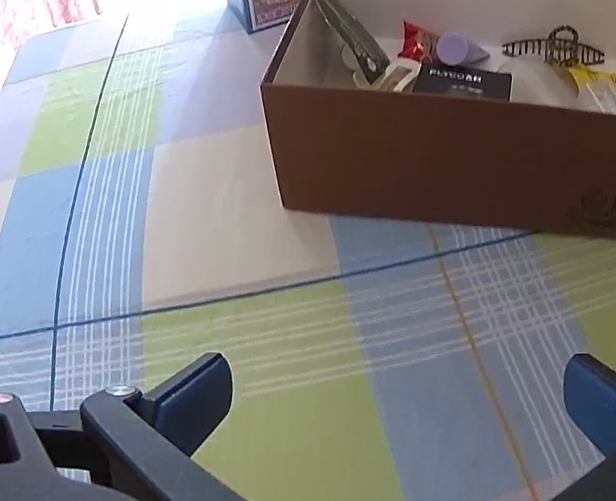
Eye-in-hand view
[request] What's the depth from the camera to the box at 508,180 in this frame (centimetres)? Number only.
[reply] 35.7
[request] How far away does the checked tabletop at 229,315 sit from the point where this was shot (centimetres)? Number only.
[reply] 38.6
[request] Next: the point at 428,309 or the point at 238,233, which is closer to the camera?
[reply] point at 428,309
